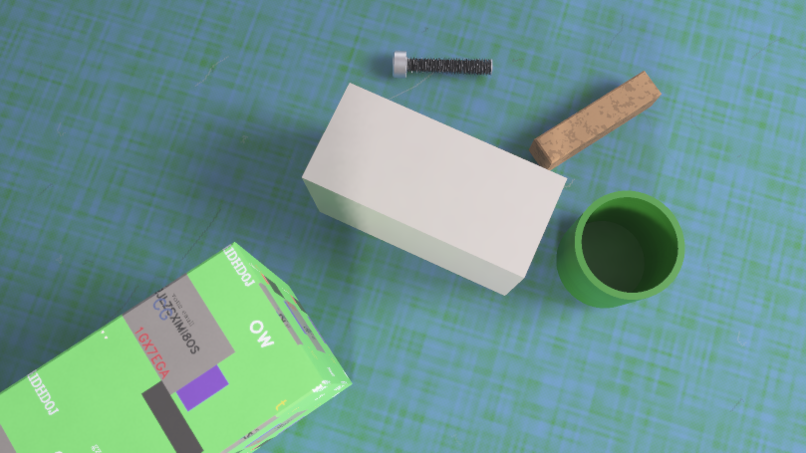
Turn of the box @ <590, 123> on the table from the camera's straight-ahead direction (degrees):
60
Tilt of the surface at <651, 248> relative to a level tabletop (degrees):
89
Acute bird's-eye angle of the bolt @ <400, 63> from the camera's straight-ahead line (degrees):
86
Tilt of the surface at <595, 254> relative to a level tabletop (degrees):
0
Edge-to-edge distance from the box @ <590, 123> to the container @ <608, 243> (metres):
0.026
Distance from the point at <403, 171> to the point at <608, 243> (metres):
0.110
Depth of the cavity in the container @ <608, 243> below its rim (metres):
0.043
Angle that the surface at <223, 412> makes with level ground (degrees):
0
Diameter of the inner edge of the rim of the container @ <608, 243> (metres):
0.038
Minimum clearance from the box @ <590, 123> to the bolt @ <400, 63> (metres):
0.038
